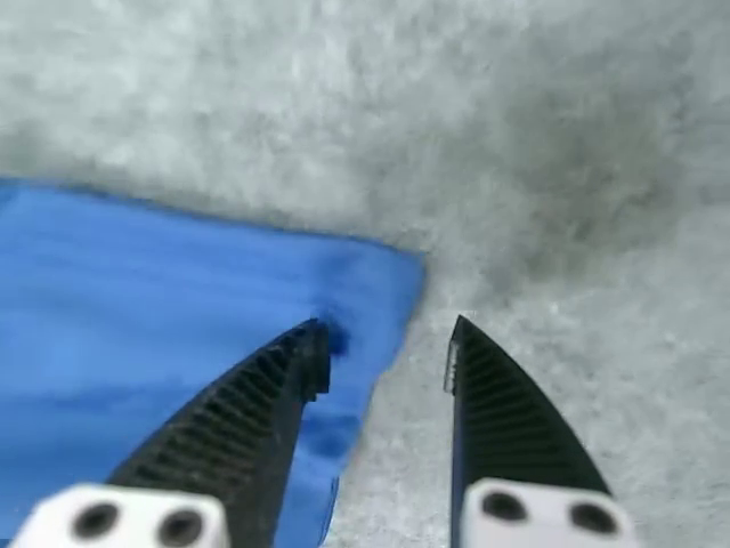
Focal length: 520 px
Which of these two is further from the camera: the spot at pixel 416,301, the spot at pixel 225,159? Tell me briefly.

That's the spot at pixel 416,301.

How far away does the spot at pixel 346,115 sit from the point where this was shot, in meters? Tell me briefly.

Its depth is about 0.105 metres.

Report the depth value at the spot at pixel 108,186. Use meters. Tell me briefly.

0.114 metres or so.

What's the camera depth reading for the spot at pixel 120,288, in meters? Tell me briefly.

Its depth is about 0.126 metres.

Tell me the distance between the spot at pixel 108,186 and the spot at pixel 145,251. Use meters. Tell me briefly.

Around 0.016 metres.

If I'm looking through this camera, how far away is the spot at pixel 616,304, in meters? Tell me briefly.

I'd estimate 0.135 metres.

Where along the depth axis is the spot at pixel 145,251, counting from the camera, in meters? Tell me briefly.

Looks like 0.120 metres.

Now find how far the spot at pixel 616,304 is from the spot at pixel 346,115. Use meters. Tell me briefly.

I get 0.086 metres.

